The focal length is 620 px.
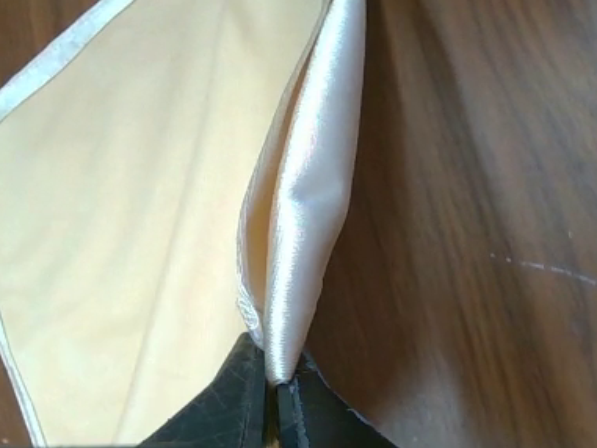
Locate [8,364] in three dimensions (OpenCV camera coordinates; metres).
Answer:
(-0.145, 0.070, 0.297)

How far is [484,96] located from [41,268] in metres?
0.214

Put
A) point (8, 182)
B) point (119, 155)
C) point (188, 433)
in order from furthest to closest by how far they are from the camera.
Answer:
point (8, 182)
point (119, 155)
point (188, 433)

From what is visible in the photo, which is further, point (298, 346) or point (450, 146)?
point (450, 146)

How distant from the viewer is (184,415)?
0.092 meters

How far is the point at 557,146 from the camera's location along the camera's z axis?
0.668ft

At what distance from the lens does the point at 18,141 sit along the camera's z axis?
0.308 metres

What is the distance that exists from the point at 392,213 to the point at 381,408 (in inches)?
2.75

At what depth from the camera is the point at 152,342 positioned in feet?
0.857

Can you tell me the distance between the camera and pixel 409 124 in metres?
0.225

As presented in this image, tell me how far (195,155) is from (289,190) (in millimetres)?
131

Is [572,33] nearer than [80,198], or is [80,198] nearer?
[572,33]

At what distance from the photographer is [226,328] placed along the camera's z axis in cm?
24.5

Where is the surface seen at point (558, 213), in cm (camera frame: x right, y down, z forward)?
(8.4, -0.3, 20.1)

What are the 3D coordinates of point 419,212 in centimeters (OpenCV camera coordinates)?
(4.2, -0.4, 22.0)

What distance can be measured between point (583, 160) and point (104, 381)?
0.699 ft

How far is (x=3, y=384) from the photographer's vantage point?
0.981 feet

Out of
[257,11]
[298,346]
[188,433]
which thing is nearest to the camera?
[188,433]

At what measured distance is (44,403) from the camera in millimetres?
285

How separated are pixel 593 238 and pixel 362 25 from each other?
0.324 ft

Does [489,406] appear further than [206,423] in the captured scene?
Yes

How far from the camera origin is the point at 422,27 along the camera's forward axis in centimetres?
22.7
